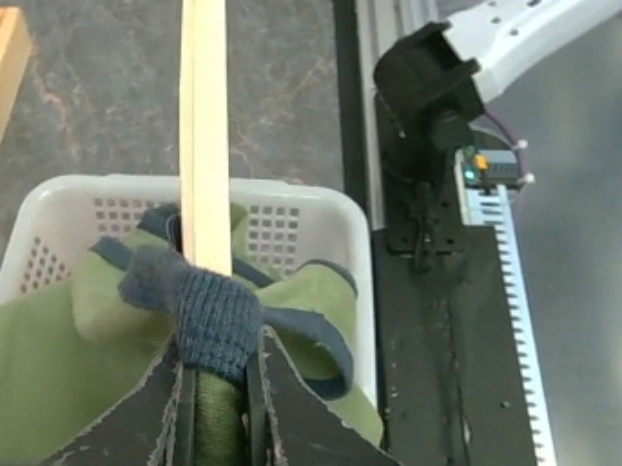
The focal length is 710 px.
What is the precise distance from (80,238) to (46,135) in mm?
183

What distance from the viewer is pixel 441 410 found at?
1.894 feet

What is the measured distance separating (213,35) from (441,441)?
48.0 centimetres

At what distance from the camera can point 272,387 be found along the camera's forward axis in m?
0.107

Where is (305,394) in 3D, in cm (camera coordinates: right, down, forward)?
(-0.1, 2.4, 10.6)

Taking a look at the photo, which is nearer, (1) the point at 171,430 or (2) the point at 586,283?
(1) the point at 171,430

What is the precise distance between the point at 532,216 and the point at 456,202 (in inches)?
2.89

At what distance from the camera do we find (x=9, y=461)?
35.4 centimetres

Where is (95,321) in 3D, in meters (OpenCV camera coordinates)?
(-0.116, 0.048, 0.369)

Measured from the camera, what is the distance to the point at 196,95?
0.456 ft

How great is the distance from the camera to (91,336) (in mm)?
374

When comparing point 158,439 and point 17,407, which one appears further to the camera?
point 17,407

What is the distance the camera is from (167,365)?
117mm

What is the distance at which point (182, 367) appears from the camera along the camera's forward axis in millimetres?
117

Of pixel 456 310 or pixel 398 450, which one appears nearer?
pixel 398 450

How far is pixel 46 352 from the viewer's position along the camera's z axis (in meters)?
0.392

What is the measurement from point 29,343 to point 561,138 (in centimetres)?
56.2

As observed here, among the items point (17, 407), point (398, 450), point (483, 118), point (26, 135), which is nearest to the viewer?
point (17, 407)

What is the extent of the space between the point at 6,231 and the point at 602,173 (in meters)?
0.573

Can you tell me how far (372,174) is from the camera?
69.3 cm

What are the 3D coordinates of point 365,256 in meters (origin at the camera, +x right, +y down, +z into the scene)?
(0.038, 0.018, 0.526)

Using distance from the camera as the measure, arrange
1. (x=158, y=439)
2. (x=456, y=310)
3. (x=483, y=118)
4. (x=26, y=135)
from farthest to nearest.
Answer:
(x=483, y=118)
(x=26, y=135)
(x=456, y=310)
(x=158, y=439)

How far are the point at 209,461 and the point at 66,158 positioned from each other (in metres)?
0.627
